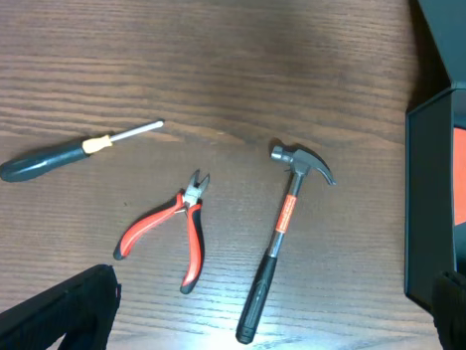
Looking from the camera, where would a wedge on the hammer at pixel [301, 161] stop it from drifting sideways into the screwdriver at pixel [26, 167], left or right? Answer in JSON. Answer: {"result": "left"}
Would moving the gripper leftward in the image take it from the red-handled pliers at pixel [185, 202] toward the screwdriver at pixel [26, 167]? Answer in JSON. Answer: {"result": "yes"}
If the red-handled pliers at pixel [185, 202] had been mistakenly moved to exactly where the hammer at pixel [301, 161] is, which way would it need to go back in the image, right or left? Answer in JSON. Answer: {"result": "left"}
